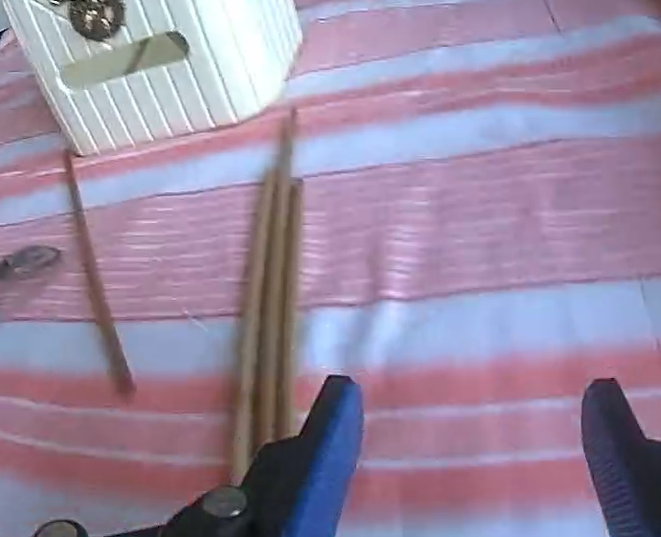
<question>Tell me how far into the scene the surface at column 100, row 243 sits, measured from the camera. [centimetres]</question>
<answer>About 29.6 centimetres.</answer>
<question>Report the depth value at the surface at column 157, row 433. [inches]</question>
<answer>About 8.0 inches.</answer>
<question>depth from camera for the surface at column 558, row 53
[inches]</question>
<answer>About 11.5 inches.</answer>
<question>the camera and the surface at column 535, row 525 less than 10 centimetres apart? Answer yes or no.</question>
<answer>No.</answer>
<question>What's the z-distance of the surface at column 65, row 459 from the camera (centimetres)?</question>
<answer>About 20.5 centimetres.</answer>
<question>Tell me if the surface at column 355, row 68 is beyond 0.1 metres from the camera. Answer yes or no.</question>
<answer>Yes.</answer>
